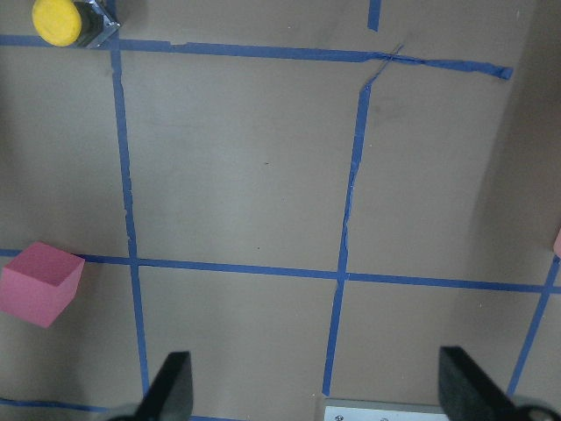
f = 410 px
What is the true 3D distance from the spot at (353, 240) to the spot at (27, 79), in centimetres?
roughly 37.6 centimetres

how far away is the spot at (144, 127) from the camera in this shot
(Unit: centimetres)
roughly 41.7 centimetres

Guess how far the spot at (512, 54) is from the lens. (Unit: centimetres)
roughly 37.4 centimetres

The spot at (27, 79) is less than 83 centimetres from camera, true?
yes

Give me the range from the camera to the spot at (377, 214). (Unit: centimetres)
roughly 43.9 centimetres

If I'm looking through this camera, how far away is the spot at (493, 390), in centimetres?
roughly 11.4 centimetres

